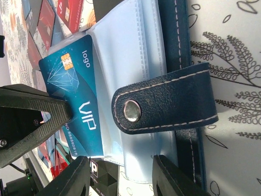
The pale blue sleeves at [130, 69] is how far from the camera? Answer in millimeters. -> 96
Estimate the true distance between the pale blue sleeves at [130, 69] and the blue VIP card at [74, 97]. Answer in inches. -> 2.3
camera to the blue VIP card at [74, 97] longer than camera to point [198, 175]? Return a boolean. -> True
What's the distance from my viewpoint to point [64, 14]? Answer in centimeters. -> 17.2
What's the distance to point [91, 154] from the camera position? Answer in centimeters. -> 13.4
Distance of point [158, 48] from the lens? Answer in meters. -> 0.084
